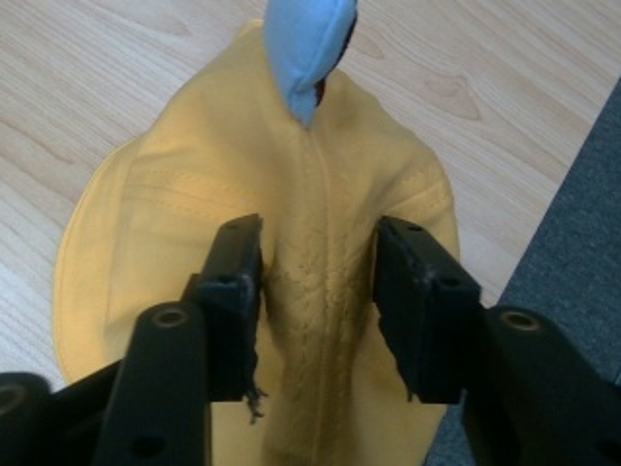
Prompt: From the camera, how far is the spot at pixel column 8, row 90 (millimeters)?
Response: 202 mm

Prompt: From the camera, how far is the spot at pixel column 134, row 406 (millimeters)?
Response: 51 mm

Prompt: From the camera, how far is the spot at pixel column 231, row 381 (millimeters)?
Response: 78 mm

